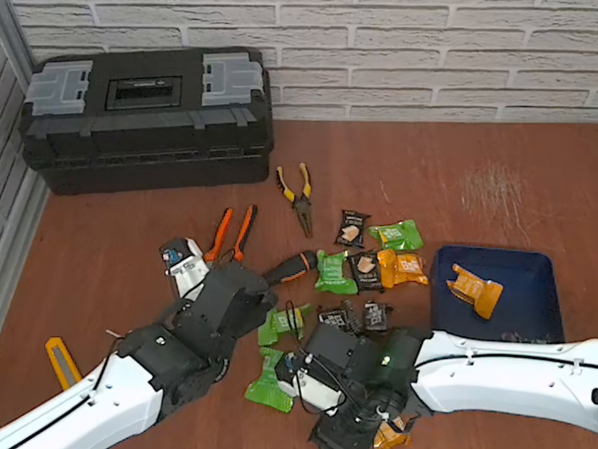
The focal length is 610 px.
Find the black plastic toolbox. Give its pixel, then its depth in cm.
(130, 120), 98.9 cm
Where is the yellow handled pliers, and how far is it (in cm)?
(308, 186), 111.5 cm
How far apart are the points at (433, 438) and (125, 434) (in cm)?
47.0
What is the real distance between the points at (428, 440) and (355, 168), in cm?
50.6
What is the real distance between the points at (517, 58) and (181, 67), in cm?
62.3
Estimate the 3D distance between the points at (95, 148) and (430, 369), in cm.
66.8
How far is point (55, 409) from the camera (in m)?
0.505
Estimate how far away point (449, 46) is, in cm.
113.2
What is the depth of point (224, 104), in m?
1.008
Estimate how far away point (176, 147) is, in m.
1.027
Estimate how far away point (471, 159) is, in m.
1.185
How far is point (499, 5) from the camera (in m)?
1.069
